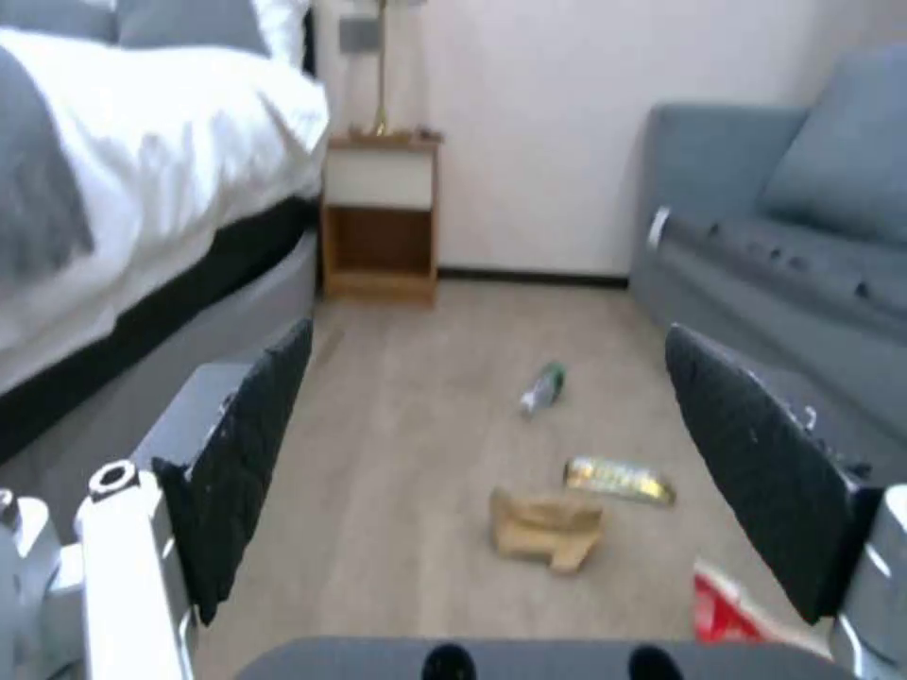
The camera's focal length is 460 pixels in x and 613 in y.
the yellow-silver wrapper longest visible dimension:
21.0 cm
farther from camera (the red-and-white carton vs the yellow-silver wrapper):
the yellow-silver wrapper
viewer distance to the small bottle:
114.6 cm
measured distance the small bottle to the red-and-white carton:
59.1 cm
